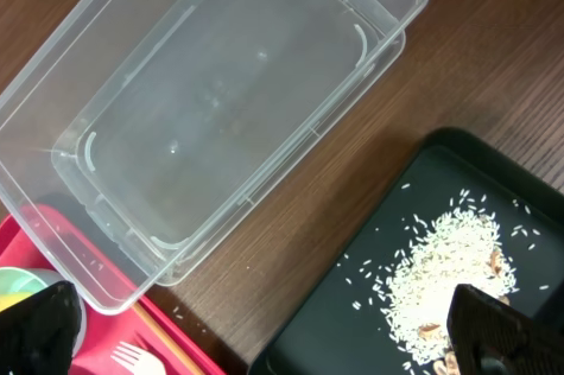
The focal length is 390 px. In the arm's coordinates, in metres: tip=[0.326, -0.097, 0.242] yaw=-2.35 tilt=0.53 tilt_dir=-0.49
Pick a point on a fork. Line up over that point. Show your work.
Fork: at (131, 356)
Spot straight below the gripper: (311, 221)
Error right in the picture ≈ -0.168 m
Error up in the picture ≈ -0.129 m
Picture right, in the arm's axes = (cos(yaw), sin(yaw)) = (cos(-2.35), sin(-2.35)) = (-0.703, -0.711)
Picture up, in the arm's axes = (-sin(yaw), cos(yaw)) = (0.711, -0.703)
Move = error right * picture right + error up * picture up = -0.168 * (-0.703, -0.711) + (-0.129) * (0.711, -0.703) = (0.026, 0.210) m
New position = tip + move = (0.326, -0.097) + (0.026, 0.210) = (0.352, 0.113) m
Distance to move = sqrt(0.026^2 + 0.210^2) = 0.212 m
Lined up before moving (within 0.02 m)? 0.212 >= 0.02, so no
